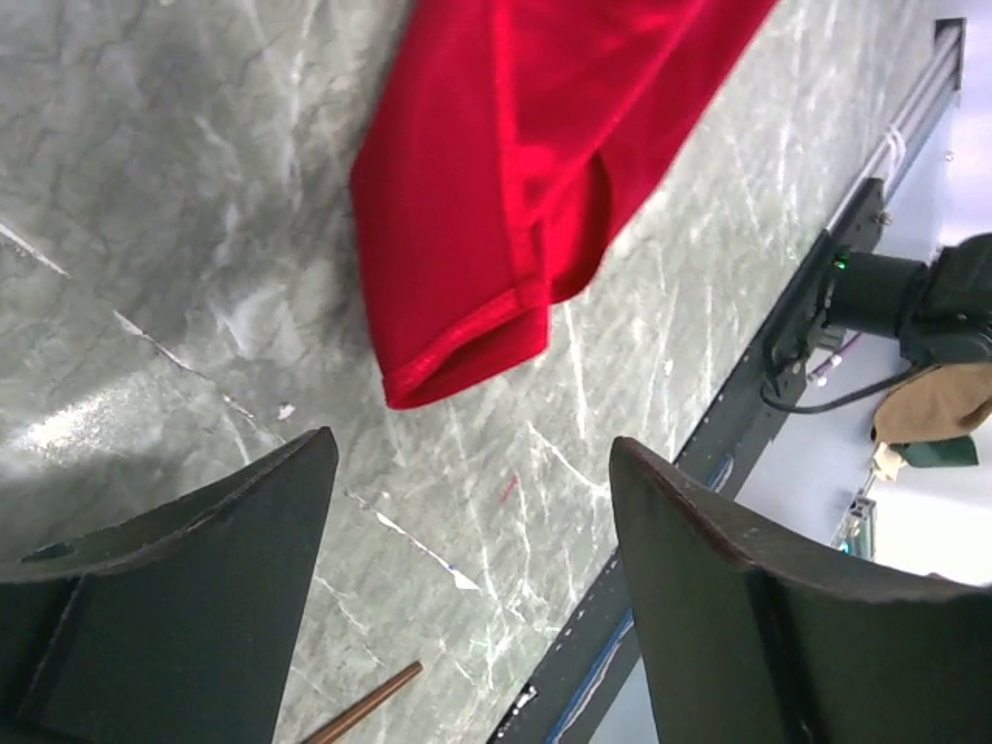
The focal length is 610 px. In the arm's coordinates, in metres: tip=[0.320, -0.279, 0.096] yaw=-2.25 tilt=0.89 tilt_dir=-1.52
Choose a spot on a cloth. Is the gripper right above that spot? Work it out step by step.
Cloth: at (532, 120)
Spot straight below the gripper: (312, 367)
Offset right in the picture ≈ 0.077 m
Offset up in the picture ≈ 0.081 m
Picture right, in the arm's axes = (cos(yaw), sin(yaw)) = (cos(-2.25), sin(-2.25)) = (-0.628, -0.778)
Picture up, in the arm's axes = (-sin(yaw), cos(yaw)) = (0.778, -0.628)
Move = offset right × picture right + offset up × picture up = 0.077 × (-0.628, -0.778) + 0.081 × (0.778, -0.628) = (0.015, -0.111) m
Target = tip + move = (0.320, -0.279) + (0.015, -0.111) = (0.335, -0.390) m
Length of the move = √(0.015² + (-0.111)²) = 0.112 m
Lined up (within 0.02 m)? 0.112 ≥ 0.02, so no
